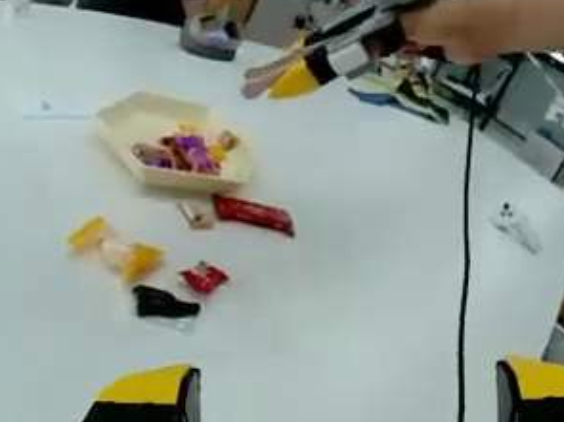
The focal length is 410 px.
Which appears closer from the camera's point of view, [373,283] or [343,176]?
[373,283]

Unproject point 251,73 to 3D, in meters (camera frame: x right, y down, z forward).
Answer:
(-0.031, -0.129, 0.370)

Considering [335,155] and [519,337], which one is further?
[335,155]

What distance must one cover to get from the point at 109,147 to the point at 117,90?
18.1 centimetres

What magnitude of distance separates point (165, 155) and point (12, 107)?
8.87 inches

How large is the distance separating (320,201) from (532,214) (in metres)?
0.74

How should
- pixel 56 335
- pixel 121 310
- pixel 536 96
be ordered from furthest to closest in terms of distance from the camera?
pixel 536 96 → pixel 121 310 → pixel 56 335

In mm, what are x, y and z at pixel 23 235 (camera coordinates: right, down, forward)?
(-217, 25, 289)

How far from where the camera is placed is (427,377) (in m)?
0.34

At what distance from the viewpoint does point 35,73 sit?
0.51 metres

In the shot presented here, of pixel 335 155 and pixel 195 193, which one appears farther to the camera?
pixel 335 155

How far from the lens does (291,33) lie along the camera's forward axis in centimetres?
486.6

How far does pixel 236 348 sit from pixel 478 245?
49.7 centimetres

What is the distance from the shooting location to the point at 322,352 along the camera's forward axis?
325mm

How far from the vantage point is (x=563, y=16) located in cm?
23.3

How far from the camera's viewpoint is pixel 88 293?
0.28 meters

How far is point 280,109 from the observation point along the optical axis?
809 millimetres

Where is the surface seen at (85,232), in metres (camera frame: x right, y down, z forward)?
(-0.165, 0.020, 0.311)

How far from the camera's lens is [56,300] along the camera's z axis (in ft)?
0.85

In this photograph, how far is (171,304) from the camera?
0.30 metres

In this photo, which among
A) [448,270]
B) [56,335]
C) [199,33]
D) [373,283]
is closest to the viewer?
[56,335]

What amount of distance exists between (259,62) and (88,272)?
935 millimetres

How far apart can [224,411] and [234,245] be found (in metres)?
0.18
